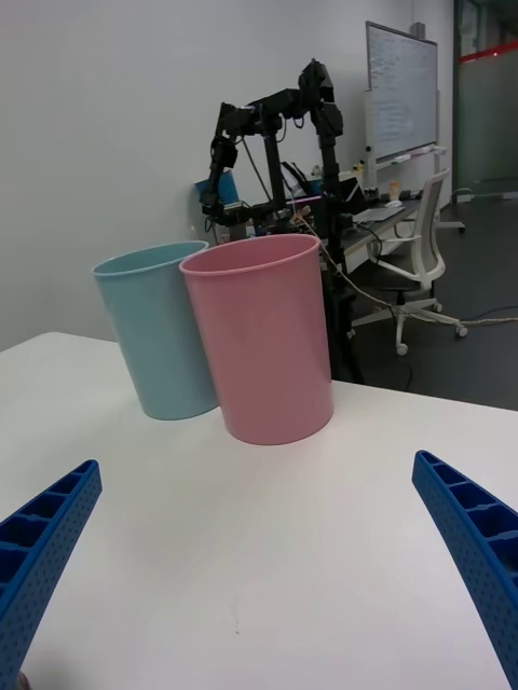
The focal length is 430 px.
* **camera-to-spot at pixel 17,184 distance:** 148cm
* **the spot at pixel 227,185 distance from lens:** 212cm
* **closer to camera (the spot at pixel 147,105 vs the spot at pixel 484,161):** The spot at pixel 147,105
